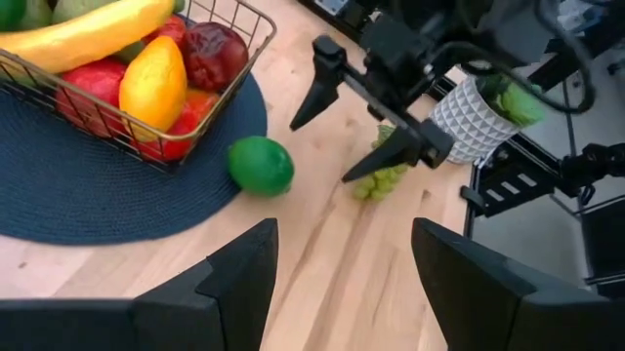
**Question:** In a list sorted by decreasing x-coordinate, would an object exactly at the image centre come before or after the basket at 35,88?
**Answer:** before

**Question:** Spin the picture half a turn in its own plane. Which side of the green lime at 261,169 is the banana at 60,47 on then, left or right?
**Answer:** right

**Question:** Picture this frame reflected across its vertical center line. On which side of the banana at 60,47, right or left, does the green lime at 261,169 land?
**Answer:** left

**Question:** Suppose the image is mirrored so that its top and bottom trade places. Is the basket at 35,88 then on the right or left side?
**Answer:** left

